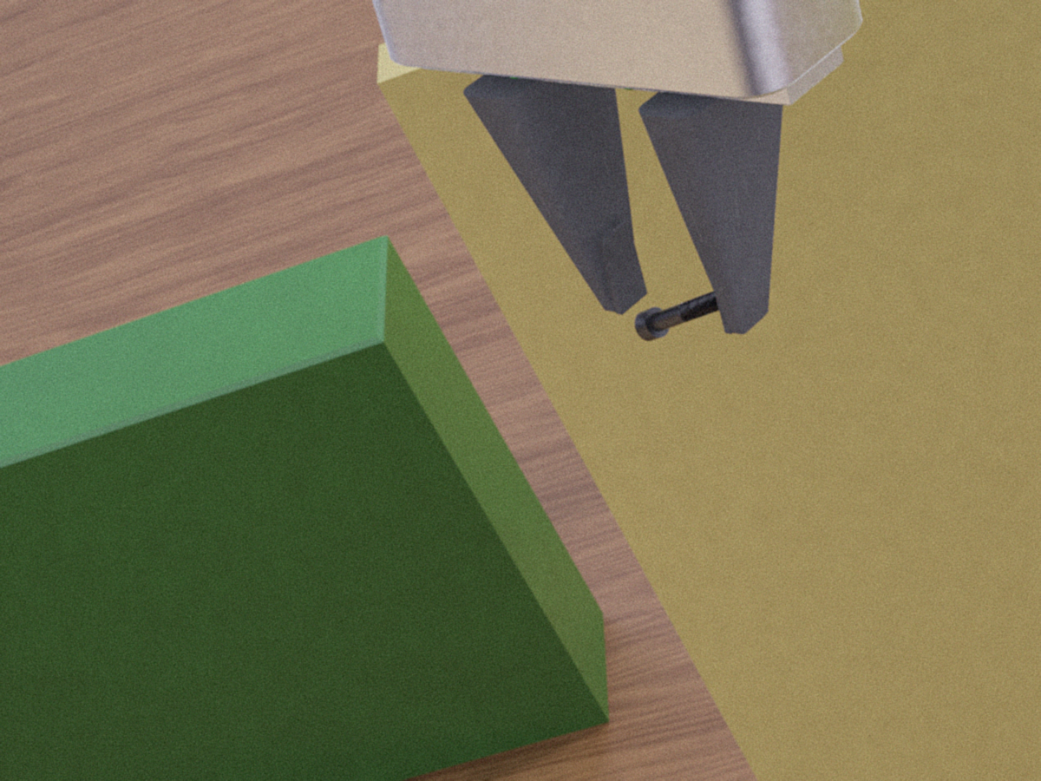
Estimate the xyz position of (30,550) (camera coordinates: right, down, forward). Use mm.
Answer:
(-396, 130, 2004)

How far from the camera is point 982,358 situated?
2.638ft

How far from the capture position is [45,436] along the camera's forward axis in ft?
6.366

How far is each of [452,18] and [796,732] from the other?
0.438m

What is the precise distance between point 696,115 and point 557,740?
5.502 feet

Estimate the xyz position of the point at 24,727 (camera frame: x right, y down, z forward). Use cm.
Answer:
(-43.0, 29.2, 214.8)

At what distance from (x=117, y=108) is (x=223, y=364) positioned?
143.3 centimetres

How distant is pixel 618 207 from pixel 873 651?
1.127 feet

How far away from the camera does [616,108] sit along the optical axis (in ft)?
1.949

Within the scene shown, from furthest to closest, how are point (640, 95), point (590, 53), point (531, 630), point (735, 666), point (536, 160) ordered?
point (531, 630) → point (735, 666) → point (640, 95) → point (536, 160) → point (590, 53)

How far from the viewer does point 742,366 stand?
0.805 meters

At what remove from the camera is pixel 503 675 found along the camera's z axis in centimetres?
211.3

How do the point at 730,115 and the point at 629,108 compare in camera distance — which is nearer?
the point at 730,115

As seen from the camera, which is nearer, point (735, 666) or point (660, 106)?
point (660, 106)

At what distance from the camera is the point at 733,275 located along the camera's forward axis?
567 mm

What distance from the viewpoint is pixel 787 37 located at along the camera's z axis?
1.681 ft

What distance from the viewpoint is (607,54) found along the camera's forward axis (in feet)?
1.756

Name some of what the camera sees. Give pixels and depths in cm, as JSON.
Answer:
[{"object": "bolt", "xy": [673, 316], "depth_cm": 59.7}]
